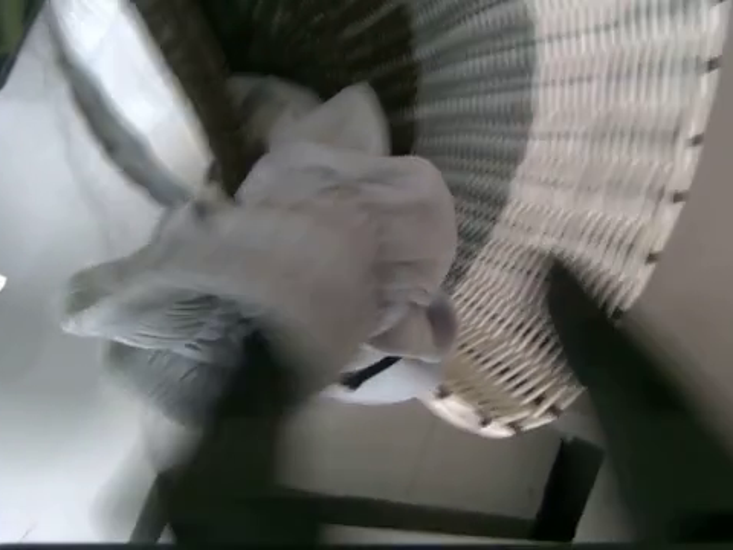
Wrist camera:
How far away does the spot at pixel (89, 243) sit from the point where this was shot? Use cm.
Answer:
54.5 cm
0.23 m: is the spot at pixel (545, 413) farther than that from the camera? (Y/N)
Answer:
Y
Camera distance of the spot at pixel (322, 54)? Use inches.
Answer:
22.3 in
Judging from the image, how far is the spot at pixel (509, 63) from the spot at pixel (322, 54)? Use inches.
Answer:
9.5 in
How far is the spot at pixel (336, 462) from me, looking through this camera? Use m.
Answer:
0.750 m
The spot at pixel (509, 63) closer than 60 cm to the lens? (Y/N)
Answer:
Y
